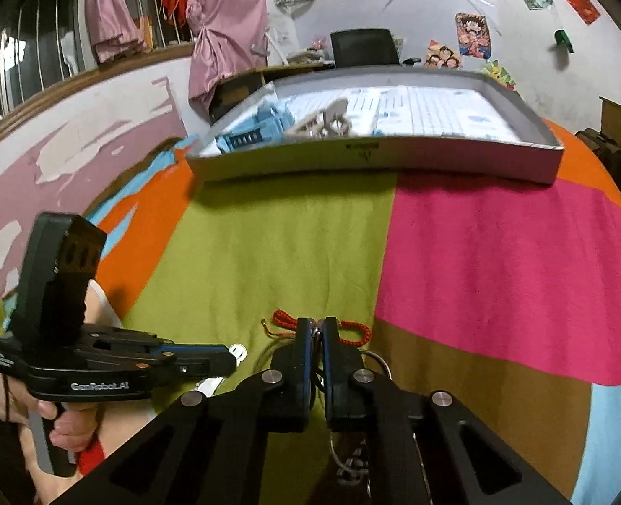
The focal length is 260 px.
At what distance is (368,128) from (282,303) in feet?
0.593

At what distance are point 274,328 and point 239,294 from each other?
43 millimetres

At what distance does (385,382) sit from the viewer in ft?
0.237

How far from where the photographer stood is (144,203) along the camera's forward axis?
344mm

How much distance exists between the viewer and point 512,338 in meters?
0.097

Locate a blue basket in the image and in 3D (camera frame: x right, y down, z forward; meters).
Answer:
(247, 135), at (-0.063, -0.116, 0.232)

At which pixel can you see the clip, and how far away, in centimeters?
(237, 350), 16.9 centimeters

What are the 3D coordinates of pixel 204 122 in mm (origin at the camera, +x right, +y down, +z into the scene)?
(-553, -682, 1149)

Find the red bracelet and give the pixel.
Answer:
(353,331)

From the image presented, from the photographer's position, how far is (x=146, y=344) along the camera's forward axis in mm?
153

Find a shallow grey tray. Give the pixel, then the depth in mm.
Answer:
(372, 160), 178 mm

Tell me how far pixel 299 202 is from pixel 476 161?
0.144m

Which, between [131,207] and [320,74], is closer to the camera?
[320,74]

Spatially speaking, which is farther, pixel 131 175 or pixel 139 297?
pixel 131 175

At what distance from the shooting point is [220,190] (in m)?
0.256

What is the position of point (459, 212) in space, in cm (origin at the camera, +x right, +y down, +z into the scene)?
(10.1, -2.8, 15.3)

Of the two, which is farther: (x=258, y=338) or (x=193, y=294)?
(x=193, y=294)

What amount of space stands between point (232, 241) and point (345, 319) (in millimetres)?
126

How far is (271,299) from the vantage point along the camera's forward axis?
0.613 ft

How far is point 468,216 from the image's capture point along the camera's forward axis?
0.487 ft

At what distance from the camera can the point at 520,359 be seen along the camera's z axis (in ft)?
0.288
